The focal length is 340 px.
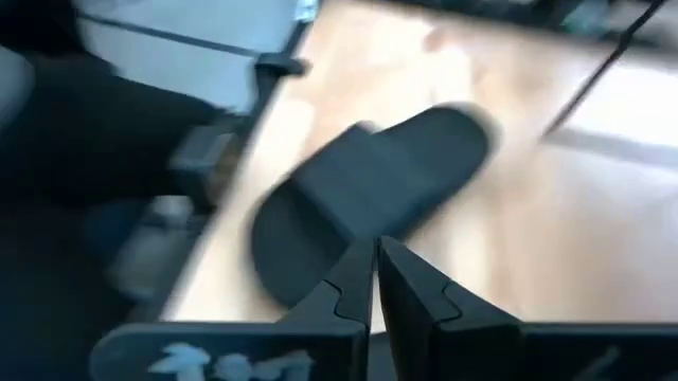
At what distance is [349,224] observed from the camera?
0.717 ft

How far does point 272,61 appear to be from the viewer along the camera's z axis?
0.400 meters

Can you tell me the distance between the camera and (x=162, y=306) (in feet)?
0.746

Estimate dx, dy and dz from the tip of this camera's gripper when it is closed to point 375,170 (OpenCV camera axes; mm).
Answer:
(14, -34, 132)

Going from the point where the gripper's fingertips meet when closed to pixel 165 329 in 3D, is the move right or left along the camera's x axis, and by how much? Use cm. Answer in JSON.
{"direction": "left", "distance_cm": 2.8}

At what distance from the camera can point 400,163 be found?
25.2 centimetres

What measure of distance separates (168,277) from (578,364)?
25.5 centimetres

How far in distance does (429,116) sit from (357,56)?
6.30 inches

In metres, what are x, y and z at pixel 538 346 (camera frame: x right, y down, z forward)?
(0.020, 0.016, 0.034)

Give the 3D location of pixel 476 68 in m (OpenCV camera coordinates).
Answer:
(0.176, -0.162, 0.440)

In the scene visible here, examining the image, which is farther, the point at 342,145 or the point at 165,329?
the point at 342,145

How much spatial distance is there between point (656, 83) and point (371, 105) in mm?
401

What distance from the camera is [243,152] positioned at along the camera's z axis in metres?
0.316

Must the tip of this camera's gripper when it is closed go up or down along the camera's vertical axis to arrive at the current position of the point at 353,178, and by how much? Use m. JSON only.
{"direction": "up", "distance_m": 0.028}

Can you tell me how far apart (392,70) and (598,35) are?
356mm

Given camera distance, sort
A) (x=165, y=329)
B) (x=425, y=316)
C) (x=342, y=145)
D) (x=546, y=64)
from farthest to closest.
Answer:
(x=546, y=64) > (x=342, y=145) > (x=425, y=316) > (x=165, y=329)

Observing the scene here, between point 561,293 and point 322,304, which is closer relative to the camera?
point 322,304

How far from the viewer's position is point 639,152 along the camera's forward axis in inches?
14.32

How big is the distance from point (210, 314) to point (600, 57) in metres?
0.594

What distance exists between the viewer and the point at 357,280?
0.072 metres

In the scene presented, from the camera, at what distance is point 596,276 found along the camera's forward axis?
0.885 feet

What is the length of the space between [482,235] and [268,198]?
0.586ft

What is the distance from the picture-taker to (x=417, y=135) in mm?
311

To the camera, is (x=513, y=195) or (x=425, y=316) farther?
(x=513, y=195)

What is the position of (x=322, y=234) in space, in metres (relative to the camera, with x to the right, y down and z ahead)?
(-0.012, 0.027, 0.223)

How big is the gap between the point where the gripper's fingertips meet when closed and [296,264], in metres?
0.123

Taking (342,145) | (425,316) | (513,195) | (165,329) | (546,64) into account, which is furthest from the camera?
(546,64)
